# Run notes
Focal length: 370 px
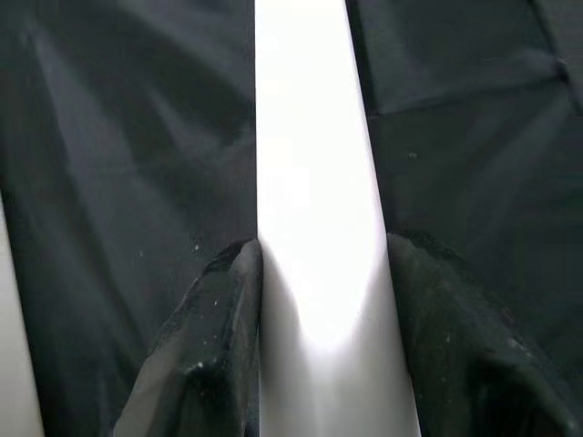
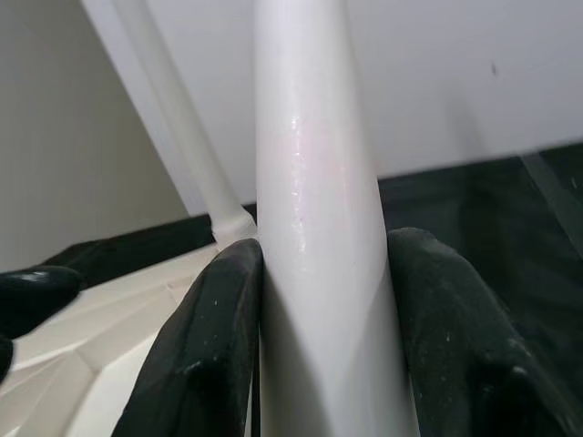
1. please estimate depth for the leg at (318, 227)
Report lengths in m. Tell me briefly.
Depth: 0.082 metres.
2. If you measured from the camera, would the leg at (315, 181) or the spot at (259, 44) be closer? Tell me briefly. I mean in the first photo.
It's the leg at (315, 181).
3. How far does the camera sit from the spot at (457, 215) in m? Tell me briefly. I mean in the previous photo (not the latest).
0.115 metres, roughly.
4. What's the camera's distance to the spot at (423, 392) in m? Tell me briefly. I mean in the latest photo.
Around 0.066 metres.
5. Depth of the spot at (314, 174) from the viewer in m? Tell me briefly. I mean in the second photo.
The camera is 0.086 metres from the spot at (314, 174).
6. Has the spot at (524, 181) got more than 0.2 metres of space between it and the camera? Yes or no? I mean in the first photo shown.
no
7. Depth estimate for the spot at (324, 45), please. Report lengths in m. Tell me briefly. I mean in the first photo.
That's 0.121 metres.
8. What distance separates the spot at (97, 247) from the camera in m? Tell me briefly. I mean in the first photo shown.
I'd estimate 0.158 metres.
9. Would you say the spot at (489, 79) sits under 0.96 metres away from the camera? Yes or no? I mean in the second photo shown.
yes
